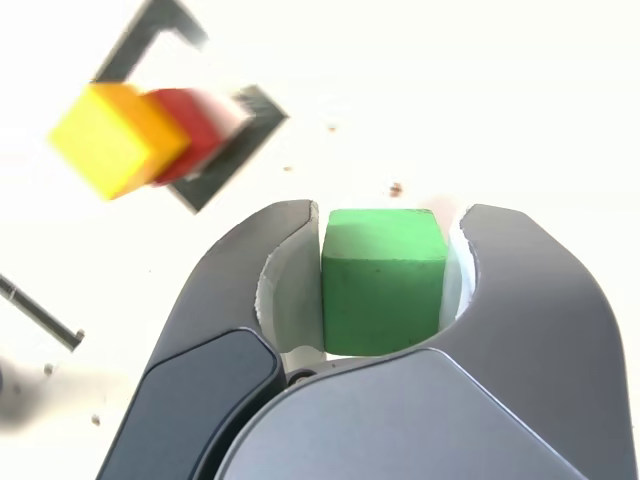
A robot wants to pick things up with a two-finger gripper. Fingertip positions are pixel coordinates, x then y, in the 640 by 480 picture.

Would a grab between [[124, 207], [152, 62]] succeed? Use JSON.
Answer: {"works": true}

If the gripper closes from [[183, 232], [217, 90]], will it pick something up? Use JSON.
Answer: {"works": false, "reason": "slips"}

